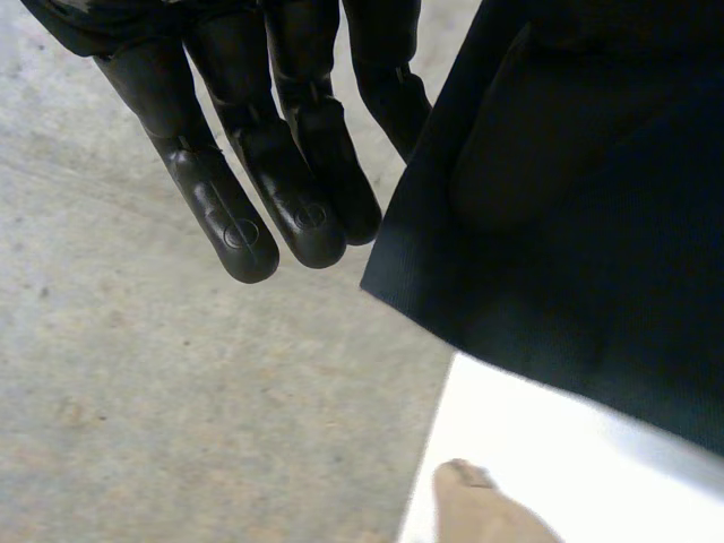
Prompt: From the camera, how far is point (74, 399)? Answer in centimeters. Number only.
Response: 50.1

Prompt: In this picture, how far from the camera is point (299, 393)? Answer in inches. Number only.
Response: 21.2

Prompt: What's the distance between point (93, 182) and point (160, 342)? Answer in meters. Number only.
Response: 0.210

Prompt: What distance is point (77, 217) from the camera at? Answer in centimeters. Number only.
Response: 52.5

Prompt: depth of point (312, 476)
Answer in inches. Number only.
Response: 20.9

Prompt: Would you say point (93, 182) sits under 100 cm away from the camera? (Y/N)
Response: Y

